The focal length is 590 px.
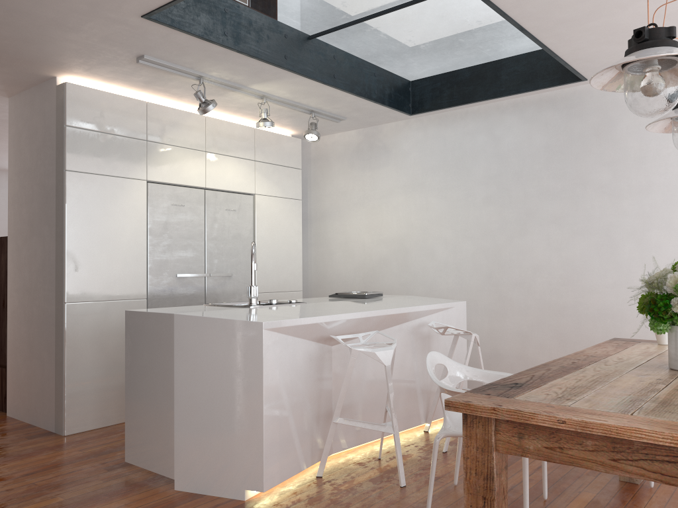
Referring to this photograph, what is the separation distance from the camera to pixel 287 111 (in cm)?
512

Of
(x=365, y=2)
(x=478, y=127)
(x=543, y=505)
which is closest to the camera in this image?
(x=543, y=505)

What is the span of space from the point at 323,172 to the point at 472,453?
15.1 ft

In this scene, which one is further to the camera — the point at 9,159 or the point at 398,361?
the point at 9,159

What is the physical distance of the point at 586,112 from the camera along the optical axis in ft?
14.5

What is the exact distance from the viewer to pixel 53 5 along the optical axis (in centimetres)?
305

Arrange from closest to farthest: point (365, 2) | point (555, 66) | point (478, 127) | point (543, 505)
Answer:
1. point (543, 505)
2. point (365, 2)
3. point (555, 66)
4. point (478, 127)

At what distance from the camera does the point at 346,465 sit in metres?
3.35

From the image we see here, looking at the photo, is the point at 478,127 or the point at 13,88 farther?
the point at 478,127

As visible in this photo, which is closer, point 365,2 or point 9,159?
point 365,2

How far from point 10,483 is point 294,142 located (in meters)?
3.82

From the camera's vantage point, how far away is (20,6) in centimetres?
305

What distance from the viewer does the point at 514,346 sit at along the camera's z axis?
4.76m

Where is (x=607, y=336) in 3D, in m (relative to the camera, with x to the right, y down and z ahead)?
(1.97, 0.61, 4.31)

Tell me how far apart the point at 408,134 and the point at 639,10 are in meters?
2.47

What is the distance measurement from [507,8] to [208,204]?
2.89m

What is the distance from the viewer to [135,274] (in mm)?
4449

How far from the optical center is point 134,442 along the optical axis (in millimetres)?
3242

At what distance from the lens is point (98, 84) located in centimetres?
435

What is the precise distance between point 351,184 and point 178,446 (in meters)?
3.42

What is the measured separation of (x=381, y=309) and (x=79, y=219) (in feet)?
7.27

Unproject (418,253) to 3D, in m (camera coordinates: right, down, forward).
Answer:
(0.73, -0.01, 5.34)

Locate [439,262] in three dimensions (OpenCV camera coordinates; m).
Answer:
(0.89, 0.08, 5.20)
